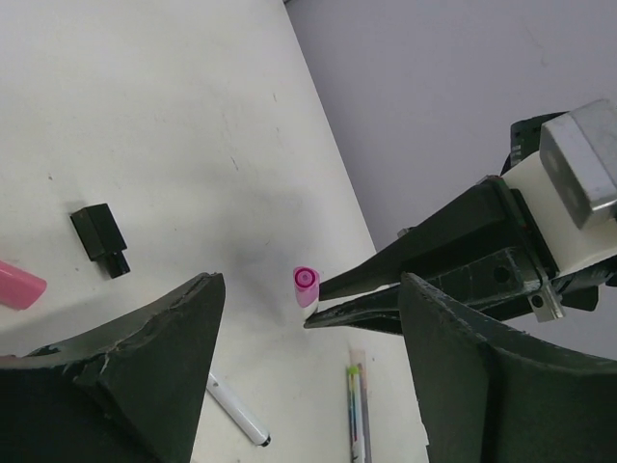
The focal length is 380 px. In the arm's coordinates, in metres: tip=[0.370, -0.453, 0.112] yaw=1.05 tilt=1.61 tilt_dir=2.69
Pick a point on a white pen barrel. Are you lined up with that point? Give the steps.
White pen barrel: pixel (219, 390)
Spot straight below the gripper: (151, 336)
Gap right in the picture ~ 0.047 m
Gap up in the picture ~ -0.010 m
Picture right, in the arm's axes = (cos(yaw), sin(yaw)) = (cos(1.05), sin(1.05)) = (0.498, 0.867)
Picture up, in the arm's axes = (-sin(yaw), cos(yaw)) = (-0.867, 0.498)
Move = gap right * picture right + gap up * picture up = 0.047 * (0.498, 0.867) + (-0.010) * (-0.867, 0.498) = (0.032, 0.036) m
New position = tip + move = (0.370, -0.453) + (0.032, 0.036) = (0.402, -0.417) m
Length of the move = sqrt(0.032**2 + 0.036**2) = 0.048 m
Lined up (within 0.02 m)? 0.048 >= 0.02, so no
